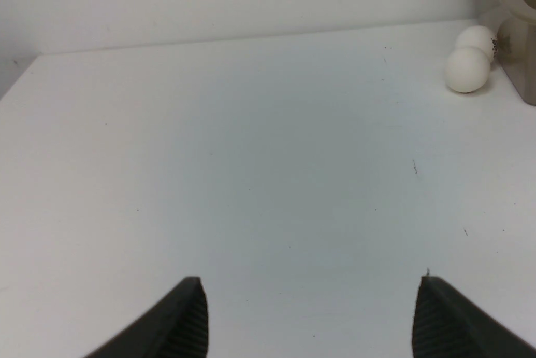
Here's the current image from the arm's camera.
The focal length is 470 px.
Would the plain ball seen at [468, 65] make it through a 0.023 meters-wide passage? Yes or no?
no

